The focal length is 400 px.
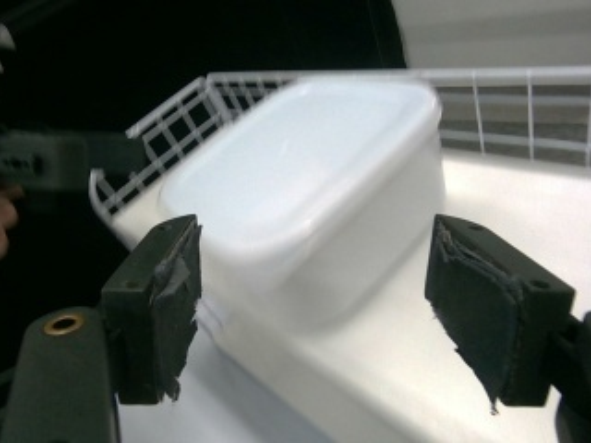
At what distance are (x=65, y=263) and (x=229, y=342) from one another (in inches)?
27.12

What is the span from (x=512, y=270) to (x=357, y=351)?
329mm

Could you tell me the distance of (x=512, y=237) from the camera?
0.417 metres

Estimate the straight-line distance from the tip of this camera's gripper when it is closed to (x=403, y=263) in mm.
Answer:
343

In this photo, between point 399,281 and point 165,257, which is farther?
point 399,281

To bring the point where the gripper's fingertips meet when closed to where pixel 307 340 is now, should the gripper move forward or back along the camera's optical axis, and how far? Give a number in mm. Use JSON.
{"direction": "forward", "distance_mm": 298}

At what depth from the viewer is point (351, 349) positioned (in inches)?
15.23

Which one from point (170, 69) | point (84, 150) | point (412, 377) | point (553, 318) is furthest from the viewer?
point (170, 69)

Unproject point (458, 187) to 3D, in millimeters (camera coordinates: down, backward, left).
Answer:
(-41, -492, -197)

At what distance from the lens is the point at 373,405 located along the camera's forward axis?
34.3 centimetres

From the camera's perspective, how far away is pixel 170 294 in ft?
0.259

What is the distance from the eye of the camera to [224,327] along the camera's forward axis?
1.529 ft

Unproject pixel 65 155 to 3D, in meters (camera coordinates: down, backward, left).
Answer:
(-0.039, -0.232, 0.136)

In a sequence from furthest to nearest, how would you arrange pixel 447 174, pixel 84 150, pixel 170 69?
pixel 170 69 → pixel 447 174 → pixel 84 150

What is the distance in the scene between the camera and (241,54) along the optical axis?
110.4cm

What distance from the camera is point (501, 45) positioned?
3.824ft

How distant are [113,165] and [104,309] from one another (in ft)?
0.705

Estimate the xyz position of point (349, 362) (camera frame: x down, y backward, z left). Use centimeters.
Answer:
(13.2, -37.8, -5.1)

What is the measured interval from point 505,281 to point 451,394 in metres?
0.294

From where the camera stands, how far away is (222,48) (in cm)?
106.5

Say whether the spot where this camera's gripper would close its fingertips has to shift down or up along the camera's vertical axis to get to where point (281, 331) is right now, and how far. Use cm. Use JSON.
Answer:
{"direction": "down", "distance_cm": 11.1}

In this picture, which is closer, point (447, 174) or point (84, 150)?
point (84, 150)

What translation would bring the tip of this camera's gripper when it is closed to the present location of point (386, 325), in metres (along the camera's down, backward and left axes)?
(0.094, -0.278, -0.083)

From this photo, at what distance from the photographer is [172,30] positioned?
0.972 metres

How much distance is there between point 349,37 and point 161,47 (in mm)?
626

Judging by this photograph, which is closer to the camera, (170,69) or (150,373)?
(150,373)

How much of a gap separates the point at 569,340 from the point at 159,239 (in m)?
0.082
